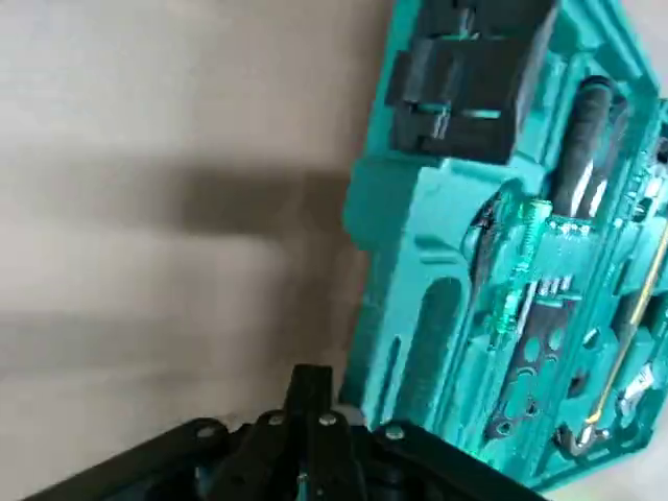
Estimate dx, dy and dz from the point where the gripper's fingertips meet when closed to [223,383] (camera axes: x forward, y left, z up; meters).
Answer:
(0.059, 0.051, -0.017)

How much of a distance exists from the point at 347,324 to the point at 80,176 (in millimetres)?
153

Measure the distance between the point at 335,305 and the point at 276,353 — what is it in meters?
0.043

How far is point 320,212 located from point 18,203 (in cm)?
12.7

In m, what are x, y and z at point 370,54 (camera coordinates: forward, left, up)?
(0.200, -0.017, 0.100)

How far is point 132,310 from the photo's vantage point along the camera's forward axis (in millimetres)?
182

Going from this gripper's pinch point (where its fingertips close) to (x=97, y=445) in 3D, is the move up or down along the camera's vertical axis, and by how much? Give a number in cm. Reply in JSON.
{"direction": "down", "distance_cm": 4.0}

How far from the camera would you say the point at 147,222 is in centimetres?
17.4

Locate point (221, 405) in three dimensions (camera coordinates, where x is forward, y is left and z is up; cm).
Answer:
(21.8, 6.2, -8.1)

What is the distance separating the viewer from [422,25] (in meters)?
0.125

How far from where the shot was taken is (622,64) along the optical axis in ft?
0.745

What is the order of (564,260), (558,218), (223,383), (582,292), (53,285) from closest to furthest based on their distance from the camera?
(53,285), (223,383), (558,218), (564,260), (582,292)

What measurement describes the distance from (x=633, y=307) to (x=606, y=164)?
14.3cm

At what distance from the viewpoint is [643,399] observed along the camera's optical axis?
1.356 feet

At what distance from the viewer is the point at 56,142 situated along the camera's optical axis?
0.495ft

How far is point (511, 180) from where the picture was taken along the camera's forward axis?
0.202m

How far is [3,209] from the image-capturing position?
149mm

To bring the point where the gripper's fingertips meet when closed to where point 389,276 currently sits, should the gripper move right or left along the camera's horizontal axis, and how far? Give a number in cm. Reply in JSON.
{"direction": "right", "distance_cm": 2.6}

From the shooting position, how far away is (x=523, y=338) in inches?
10.44

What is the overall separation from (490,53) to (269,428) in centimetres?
12.0

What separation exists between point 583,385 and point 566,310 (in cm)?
10.0

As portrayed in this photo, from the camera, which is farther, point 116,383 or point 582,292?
point 582,292

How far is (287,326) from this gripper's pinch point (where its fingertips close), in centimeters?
7.0

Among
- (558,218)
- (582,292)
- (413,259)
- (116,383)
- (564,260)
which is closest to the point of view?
(413,259)

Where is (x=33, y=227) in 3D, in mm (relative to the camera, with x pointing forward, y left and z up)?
(155, 117, 11)

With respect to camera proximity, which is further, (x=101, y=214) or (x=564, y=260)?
(x=564, y=260)

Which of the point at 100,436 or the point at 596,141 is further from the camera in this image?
the point at 596,141
